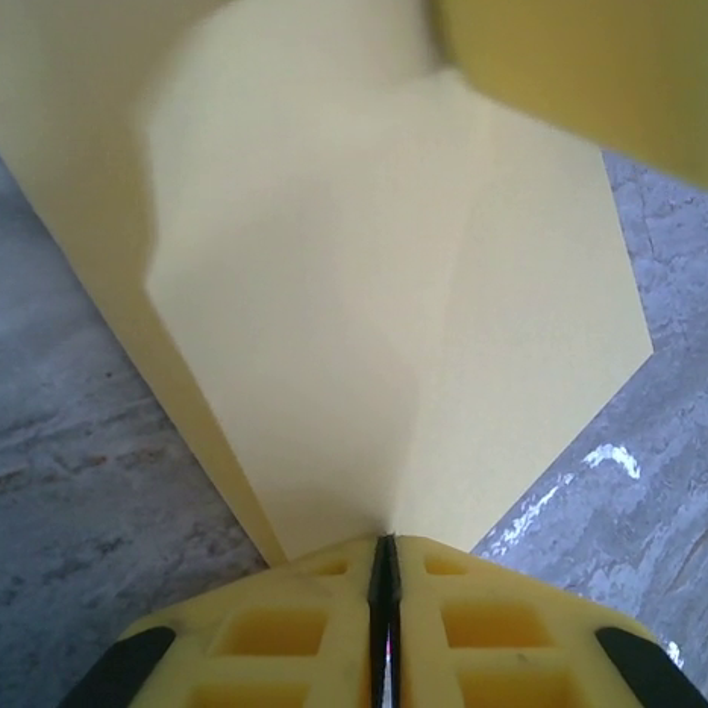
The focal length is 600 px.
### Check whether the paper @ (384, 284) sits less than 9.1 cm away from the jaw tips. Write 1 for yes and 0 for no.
1

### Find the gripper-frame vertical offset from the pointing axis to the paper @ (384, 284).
up: 4.1 cm

